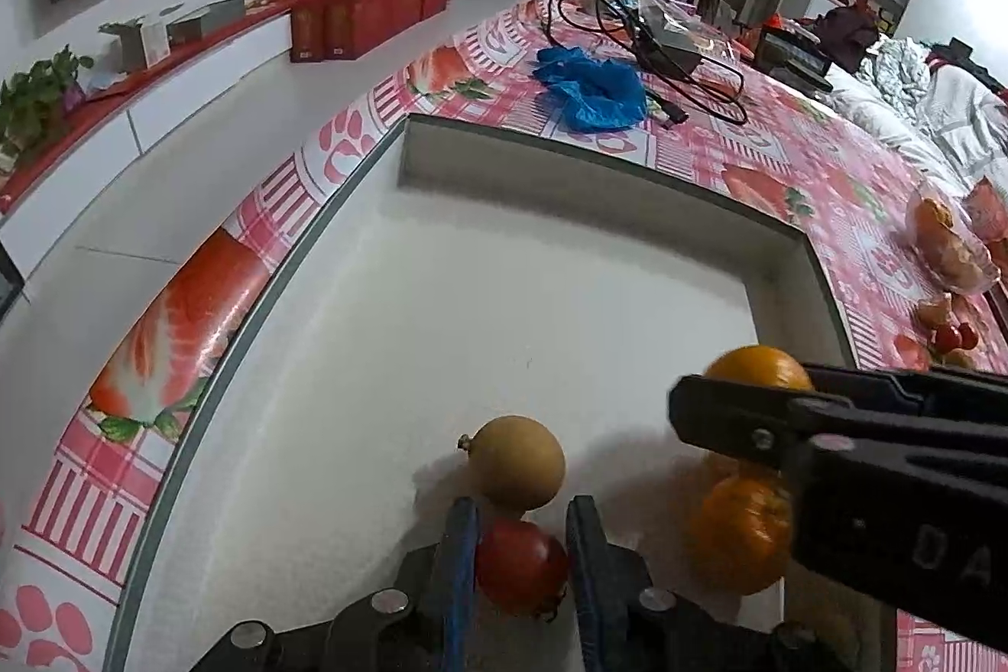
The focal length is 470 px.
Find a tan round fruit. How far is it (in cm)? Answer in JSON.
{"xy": [518, 462], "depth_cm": 11.3}
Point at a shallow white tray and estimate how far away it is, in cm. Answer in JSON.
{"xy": [592, 162], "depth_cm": 19.4}
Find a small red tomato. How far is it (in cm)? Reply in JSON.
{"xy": [520, 576], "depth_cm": 10.3}
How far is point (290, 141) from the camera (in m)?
1.12
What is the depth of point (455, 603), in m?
0.08
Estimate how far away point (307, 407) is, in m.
0.14
